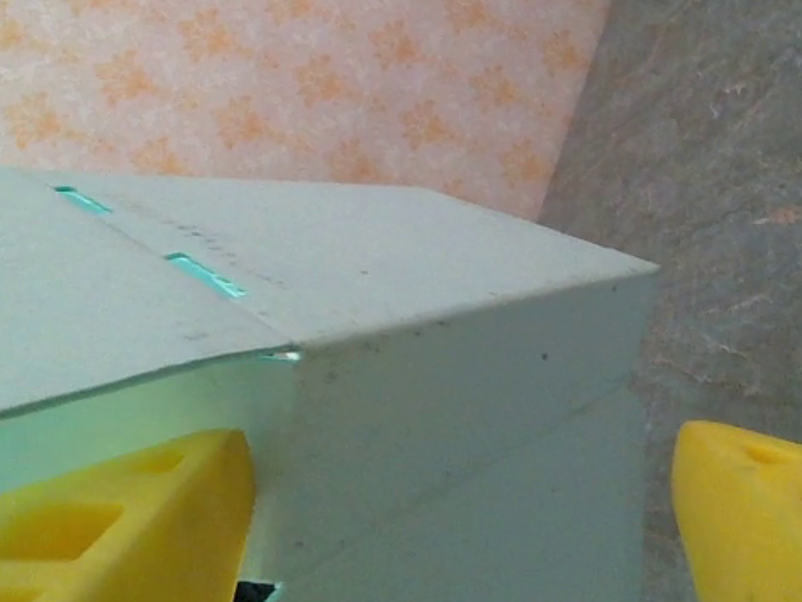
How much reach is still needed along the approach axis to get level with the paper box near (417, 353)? around 22mm
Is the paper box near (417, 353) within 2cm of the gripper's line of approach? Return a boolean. true
